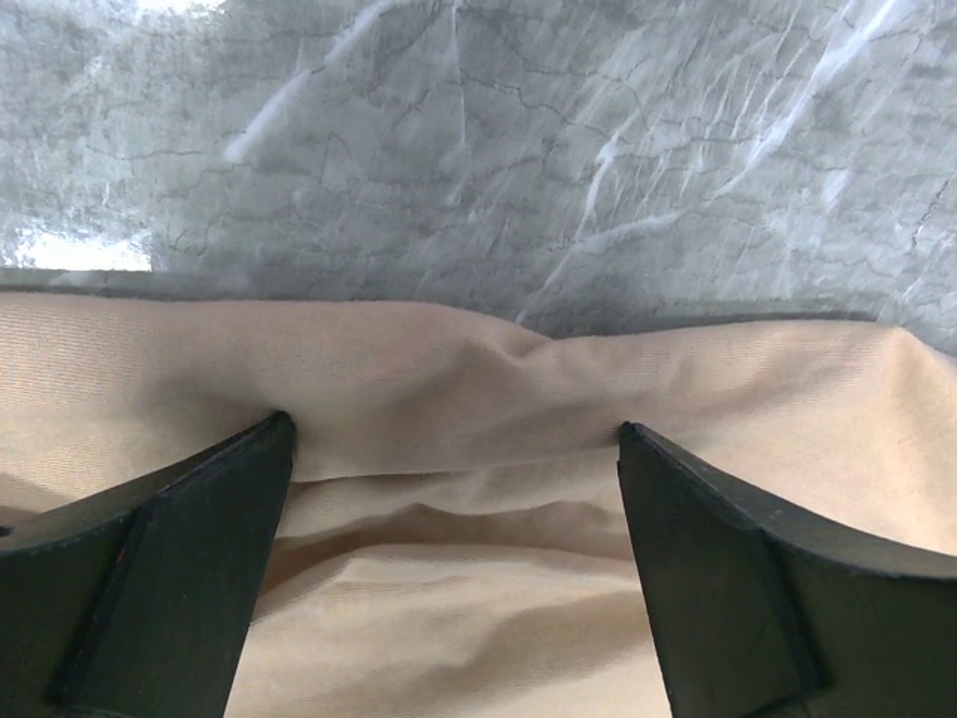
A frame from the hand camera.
The distance from the fingertips to the tan cloth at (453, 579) is 6.5 centimetres.
